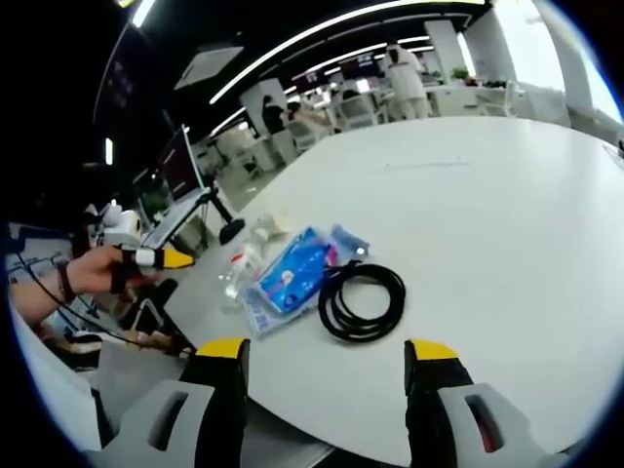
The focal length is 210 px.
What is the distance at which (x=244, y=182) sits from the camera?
4.219 m

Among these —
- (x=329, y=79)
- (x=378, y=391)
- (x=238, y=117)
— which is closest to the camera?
(x=378, y=391)

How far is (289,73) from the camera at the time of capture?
3161 millimetres

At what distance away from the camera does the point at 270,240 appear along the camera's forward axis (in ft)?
1.533

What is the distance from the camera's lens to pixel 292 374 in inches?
8.38

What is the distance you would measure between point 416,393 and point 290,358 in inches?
8.13

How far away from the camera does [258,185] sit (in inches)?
139.56

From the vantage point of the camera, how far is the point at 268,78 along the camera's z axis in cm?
328.1

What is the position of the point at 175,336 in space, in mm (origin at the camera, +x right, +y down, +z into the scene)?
(-516, 331, 539)

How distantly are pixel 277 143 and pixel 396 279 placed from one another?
3620 mm

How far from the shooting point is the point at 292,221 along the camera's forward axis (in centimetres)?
49.1

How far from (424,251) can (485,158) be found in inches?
14.65

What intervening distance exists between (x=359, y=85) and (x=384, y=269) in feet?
11.652

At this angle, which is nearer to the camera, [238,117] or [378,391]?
[378,391]

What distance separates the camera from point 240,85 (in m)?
3.438

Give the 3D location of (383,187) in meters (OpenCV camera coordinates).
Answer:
(0.140, -0.126, 0.444)

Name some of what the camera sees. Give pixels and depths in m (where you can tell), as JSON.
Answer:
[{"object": "bottle", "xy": [244, 269], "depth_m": 0.362}, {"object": "blue packet", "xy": [291, 277], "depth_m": 0.310}, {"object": "cable", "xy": [363, 301]}]

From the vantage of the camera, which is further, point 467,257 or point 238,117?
point 238,117
